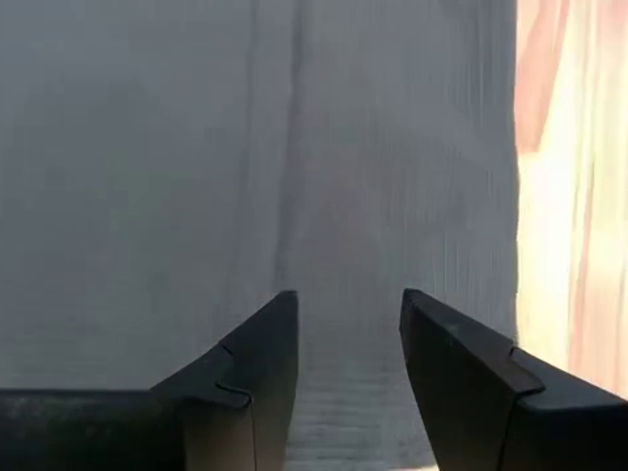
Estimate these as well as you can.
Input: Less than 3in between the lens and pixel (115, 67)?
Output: nope
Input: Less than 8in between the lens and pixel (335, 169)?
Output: yep
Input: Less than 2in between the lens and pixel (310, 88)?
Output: nope
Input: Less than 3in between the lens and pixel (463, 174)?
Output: nope
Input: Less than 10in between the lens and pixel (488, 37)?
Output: yep
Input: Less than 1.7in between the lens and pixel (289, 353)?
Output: nope
